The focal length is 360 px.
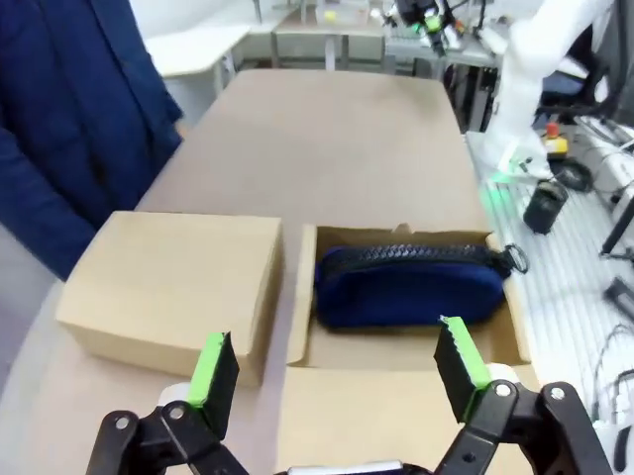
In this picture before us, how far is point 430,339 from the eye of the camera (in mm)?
412

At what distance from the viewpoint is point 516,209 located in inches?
30.27

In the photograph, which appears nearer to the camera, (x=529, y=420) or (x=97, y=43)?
(x=529, y=420)

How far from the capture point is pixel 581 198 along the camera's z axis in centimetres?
79.1

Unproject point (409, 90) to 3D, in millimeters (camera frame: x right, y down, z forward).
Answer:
(243, -400, 865)

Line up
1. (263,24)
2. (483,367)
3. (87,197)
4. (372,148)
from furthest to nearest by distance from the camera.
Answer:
(263,24) > (372,148) > (87,197) > (483,367)

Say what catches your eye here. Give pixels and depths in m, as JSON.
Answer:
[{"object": "open cardboard box", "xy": [401, 341], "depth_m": 0.412}, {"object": "navy zip pouch", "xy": [406, 287], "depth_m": 0.369}]

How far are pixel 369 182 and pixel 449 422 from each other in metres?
0.429

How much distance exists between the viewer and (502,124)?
0.791m

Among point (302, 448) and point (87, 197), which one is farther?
point (87, 197)

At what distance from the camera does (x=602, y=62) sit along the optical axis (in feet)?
4.733

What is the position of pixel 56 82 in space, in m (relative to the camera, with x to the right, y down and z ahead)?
(-0.389, -0.240, 0.399)

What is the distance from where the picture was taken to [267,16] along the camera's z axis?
178.9 cm

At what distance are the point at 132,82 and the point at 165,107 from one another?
0.442ft

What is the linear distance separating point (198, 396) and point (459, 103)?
2148 millimetres

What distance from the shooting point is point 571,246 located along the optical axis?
2.248 ft

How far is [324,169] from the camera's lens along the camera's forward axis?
0.634 m

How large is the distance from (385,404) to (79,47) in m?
0.630
